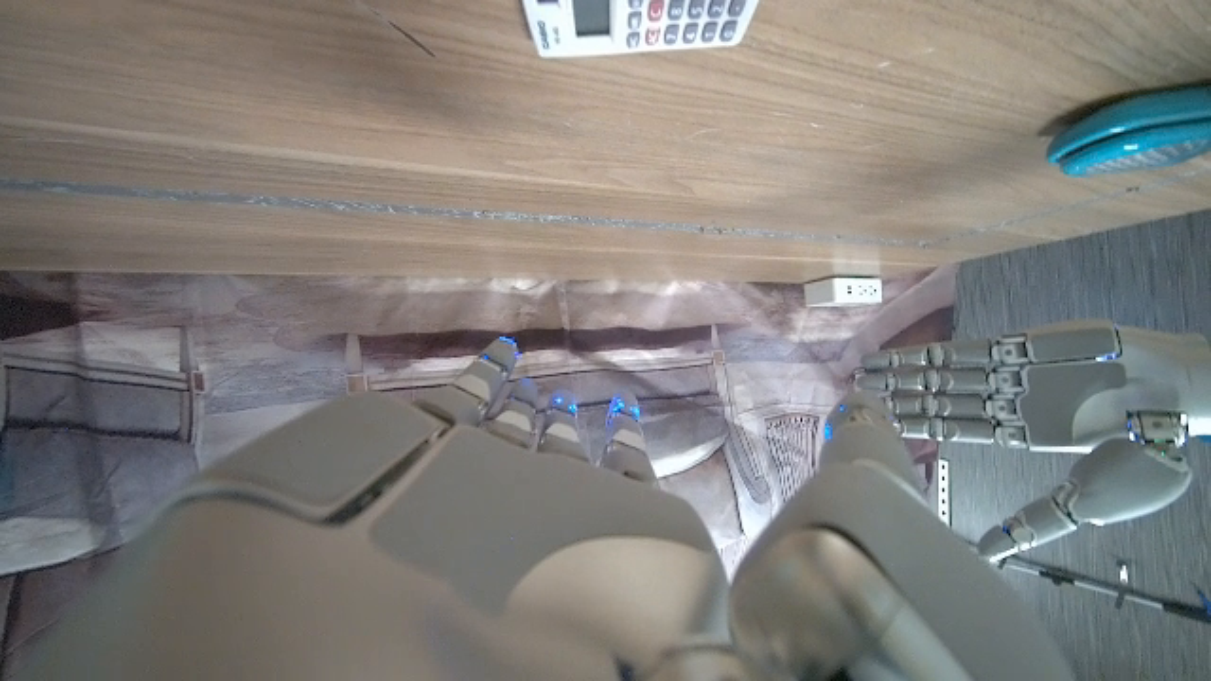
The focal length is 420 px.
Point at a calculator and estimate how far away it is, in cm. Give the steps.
Pixel: (578, 27)
Edges: (530, 29), (746, 29)
Apparent size = 746 - 530 = 216 px
Actual size: about 8.4 cm
Distance = focal length * actual size / apparent size = 420 * 8.4 / 216 = 16.3 cm
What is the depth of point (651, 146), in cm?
26.8
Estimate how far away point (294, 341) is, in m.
0.521
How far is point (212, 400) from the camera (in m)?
0.506
